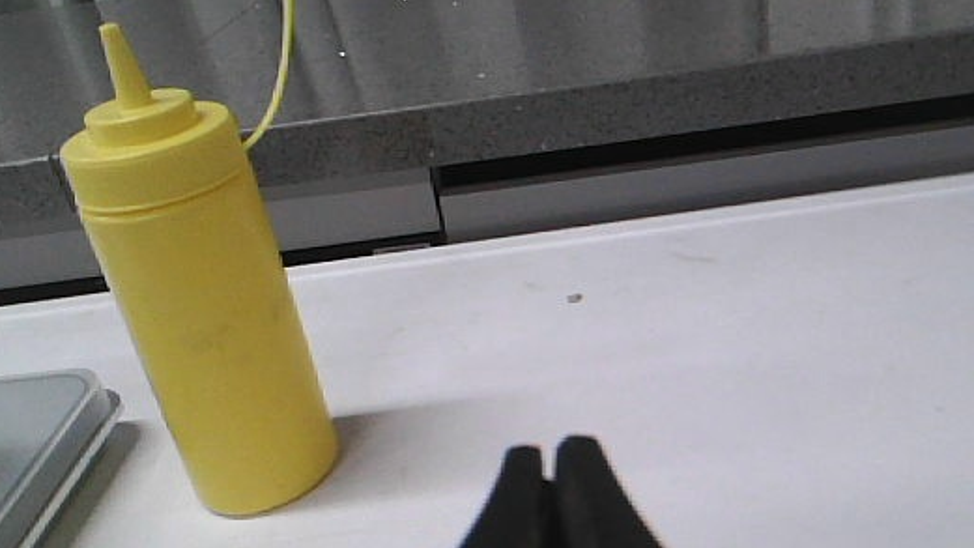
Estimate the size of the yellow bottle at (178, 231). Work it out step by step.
True span ≈ 20.0 cm
Edge pixels: (110, 25), (271, 508)
Span in the image = √((271 - 110)² + (508 - 25)²) = 509 px
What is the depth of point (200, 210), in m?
0.33
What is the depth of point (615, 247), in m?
0.57
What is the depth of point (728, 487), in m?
0.37
